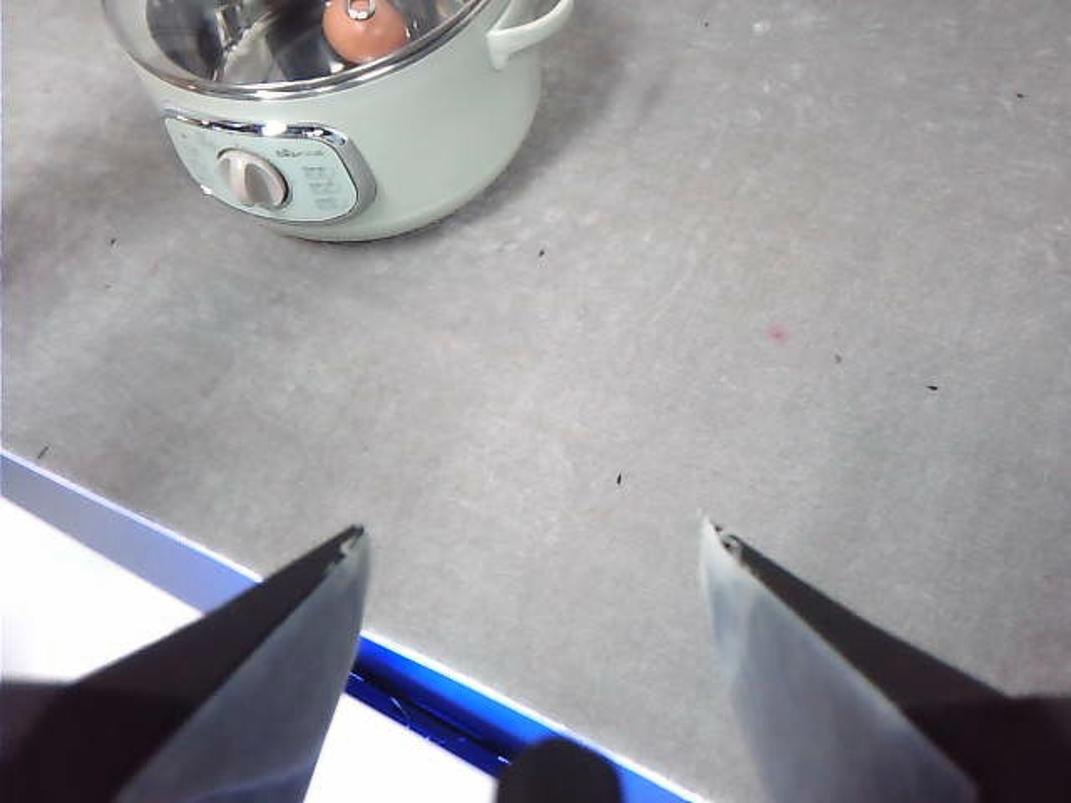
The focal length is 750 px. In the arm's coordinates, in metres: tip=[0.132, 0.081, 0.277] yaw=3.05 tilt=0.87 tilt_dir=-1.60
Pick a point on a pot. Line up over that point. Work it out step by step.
Pot: pixel (360, 141)
Where the gripper would land: (579, 712)
Error right in the picture ≈ -0.112 m
Error up in the picture ≈ 0.273 m
Picture right, in the arm's axes = (cos(yaw), sin(yaw)) = (cos(3.05), sin(3.05)) = (-0.996, 0.091)
Picture up, in the arm's axes = (-sin(yaw), cos(yaw)) = (-0.091, -0.996)
Move = error right × picture right + error up × picture up = -0.112 × (-0.996, 0.091) + 0.273 × (-0.091, -0.996) = (0.087, -0.282) m
New position = tip + move = (0.132, 0.081) + (0.087, -0.282) = (0.219, -0.201) m
Length of the move = √(0.087² + (-0.282)²) = 0.295 m
Lined up before the move (within 0.02 m)? 0.295 ≥ 0.02, so no
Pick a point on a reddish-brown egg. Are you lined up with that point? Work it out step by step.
Reddish-brown egg: pixel (365, 27)
Where the gripper would land: (579, 712)
Error right in the picture ≈ -0.129 m
Error up in the picture ≈ 0.391 m
Picture right, in the arm's axes = (cos(yaw), sin(yaw)) = (cos(3.05), sin(3.05)) = (-0.996, 0.091)
Picture up, in the arm's axes = (-sin(yaw), cos(yaw)) = (-0.091, -0.996)
Move = error right × picture right + error up × picture up = -0.129 × (-0.996, 0.091) + 0.391 × (-0.091, -0.996) = (0.093, -0.401) m
New position = tip + move = (0.132, 0.081) + (0.093, -0.401) = (0.225, -0.320) m
Length of the move = √(0.093² + (-0.401)²) = 0.412 m
Lined up (within 0.02 m)? 0.412 ≥ 0.02, so no
